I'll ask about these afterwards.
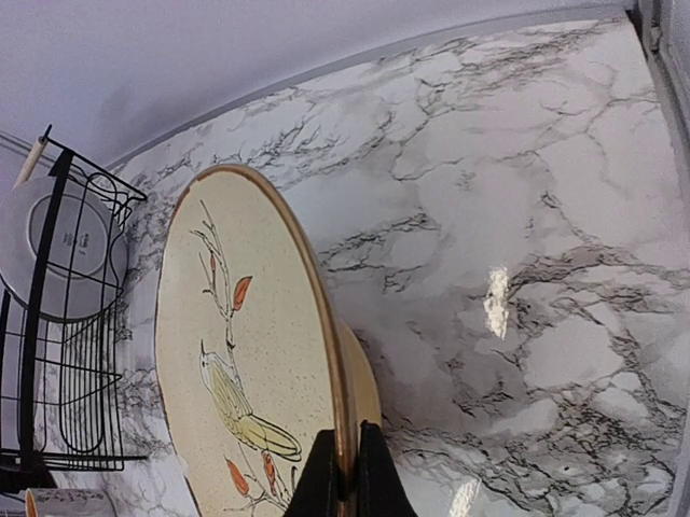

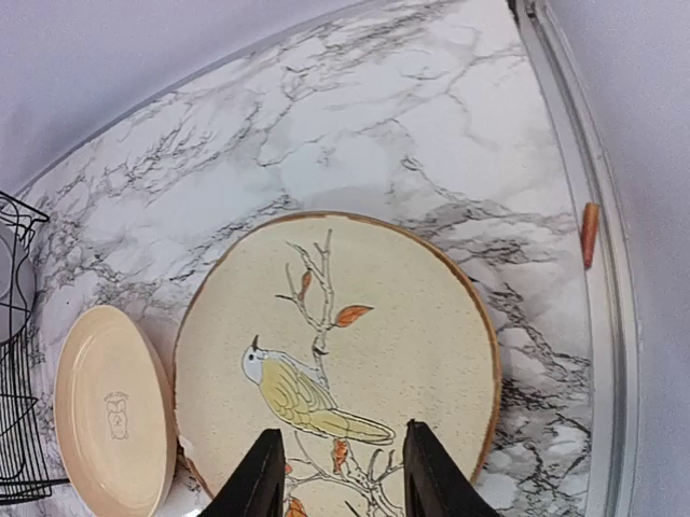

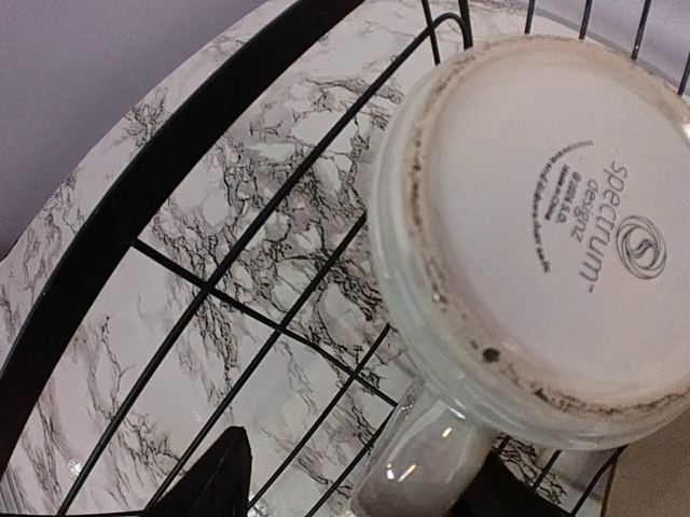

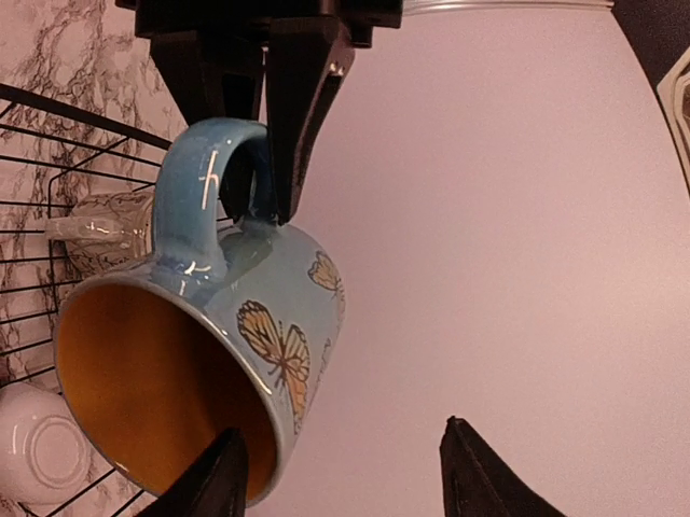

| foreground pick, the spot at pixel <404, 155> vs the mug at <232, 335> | The mug at <232, 335> |
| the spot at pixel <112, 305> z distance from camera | 107 millimeters |
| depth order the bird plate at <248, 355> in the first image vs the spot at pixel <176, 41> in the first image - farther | The spot at pixel <176, 41> in the first image |
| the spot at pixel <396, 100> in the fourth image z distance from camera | 627 millimeters |
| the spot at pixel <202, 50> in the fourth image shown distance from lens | 102 millimeters |
